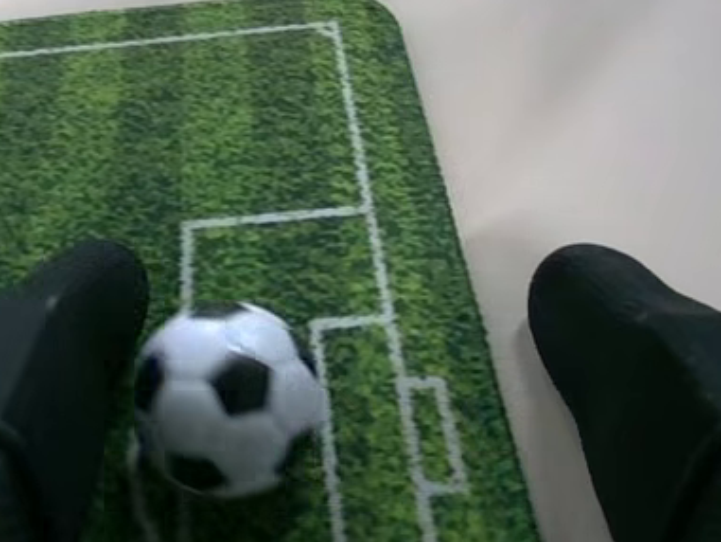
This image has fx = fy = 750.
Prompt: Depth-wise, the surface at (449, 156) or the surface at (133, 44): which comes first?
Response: the surface at (449, 156)

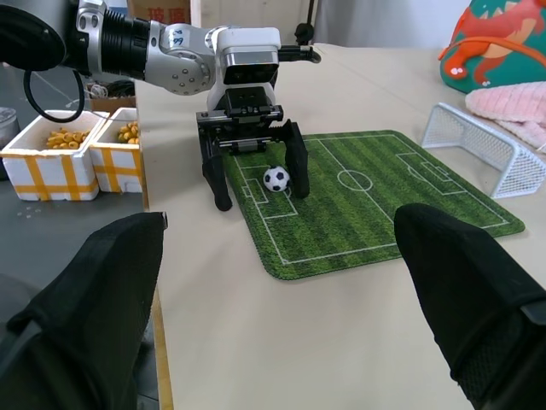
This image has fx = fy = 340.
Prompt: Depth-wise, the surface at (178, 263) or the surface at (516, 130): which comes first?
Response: the surface at (178, 263)

